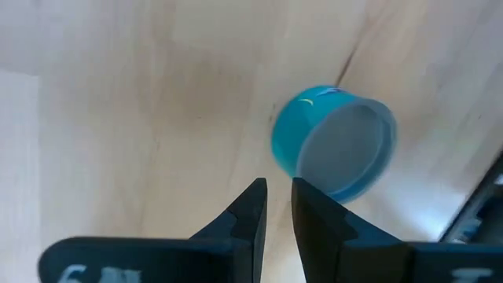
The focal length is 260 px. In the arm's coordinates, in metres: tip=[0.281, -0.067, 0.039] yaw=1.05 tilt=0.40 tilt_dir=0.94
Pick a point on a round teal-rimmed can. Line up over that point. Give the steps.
Round teal-rimmed can: at (334, 130)
Spot straight below the gripper: (240, 149)
Offset right in the image ~ 0.042 m
Offset up in the image ~ 0.015 m
Image right, in the arm's axes = (cos(yaw), sin(yaw)) = (cos(1.05), sin(1.05)) = (0.498, 0.867)
Image up, in the arm's axes = (-sin(yaw), cos(yaw)) = (-0.867, 0.498)
Move = offset right * image right + offset up * image up = 0.042 * (0.498, 0.867) + 0.015 * (-0.867, 0.498) = (0.008, 0.044) m
Goal = tip + move = (0.281, -0.067) + (0.008, 0.044) = (0.289, -0.023) m
Distance to move = sqrt(0.008**2 + 0.044**2) = 0.045 m
Lined up before the move (within 0.02 m)? 0.045 >= 0.02, so no
